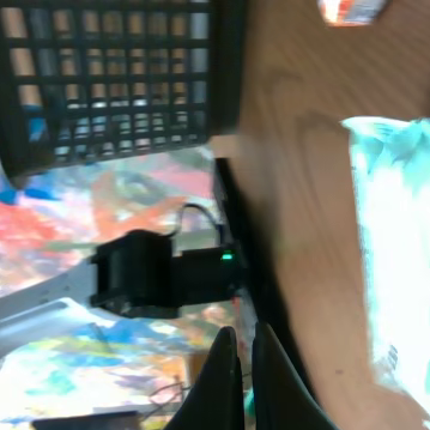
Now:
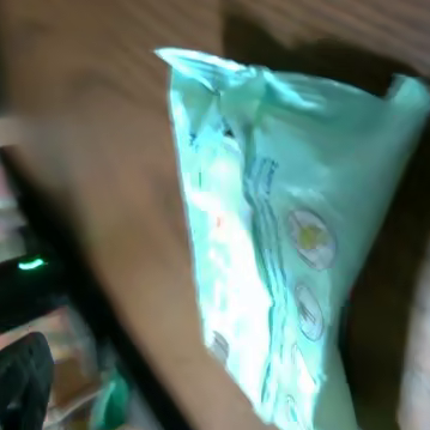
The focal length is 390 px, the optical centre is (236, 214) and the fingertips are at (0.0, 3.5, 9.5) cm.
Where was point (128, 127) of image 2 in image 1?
[341, 162]
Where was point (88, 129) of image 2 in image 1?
[303, 158]
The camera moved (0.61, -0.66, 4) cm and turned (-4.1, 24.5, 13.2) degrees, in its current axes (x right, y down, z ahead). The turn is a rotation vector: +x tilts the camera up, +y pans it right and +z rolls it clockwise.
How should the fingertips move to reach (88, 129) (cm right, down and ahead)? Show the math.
Same point in image 1: (303, 158)
Lens distortion: small, but the parallax is too slight for a reliable depth
Estimated depth ≈ 24.2 cm
Right of the camera = (x - centre x) · depth / focal length = (88 - 236) · 24.2 / 390 = -9.2 cm
Down from the camera = (y - centre y) · depth / focal length = (129 - 214) · 24.2 / 390 = -5.3 cm
From the fingertips = (right, down, depth) - fingertips = (-9.2, -5.3, 24.2) - (0.0, 3.5, 9.5) = (-9.2, -8.8, 14.7) cm
Would the fingertips close on that exact spot? no
